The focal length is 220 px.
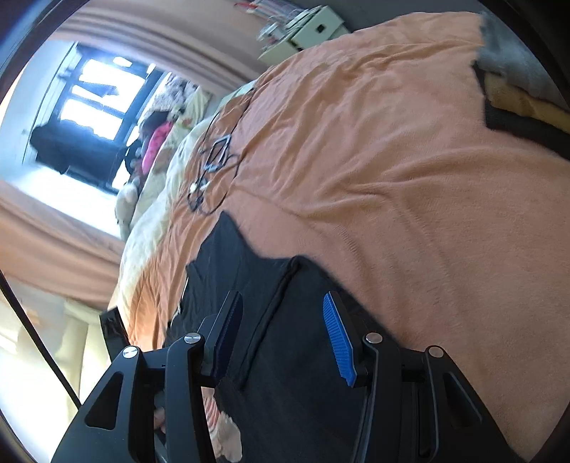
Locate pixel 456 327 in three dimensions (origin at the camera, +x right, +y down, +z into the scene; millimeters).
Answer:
(112, 58, 106)

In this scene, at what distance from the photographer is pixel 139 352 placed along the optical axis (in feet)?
0.21

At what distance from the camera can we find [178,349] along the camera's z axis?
0.215 feet

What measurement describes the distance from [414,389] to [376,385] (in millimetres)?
22

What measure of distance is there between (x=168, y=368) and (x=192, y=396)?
14 millimetres

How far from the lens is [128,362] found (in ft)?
0.18

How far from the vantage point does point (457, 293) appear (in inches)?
4.55

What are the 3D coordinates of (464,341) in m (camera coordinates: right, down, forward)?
(0.115, 0.066, 0.097)

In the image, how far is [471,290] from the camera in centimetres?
10.7

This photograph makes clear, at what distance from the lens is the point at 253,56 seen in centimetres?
96.0

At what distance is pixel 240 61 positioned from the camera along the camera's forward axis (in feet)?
3.14

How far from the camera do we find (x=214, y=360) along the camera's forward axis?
0.07 m

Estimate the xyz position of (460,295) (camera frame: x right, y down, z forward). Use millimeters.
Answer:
(118, 38, 113)

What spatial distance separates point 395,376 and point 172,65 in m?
1.43

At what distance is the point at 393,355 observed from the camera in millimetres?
62

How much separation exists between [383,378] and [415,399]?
0.02 metres

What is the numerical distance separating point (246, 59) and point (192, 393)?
1406 millimetres
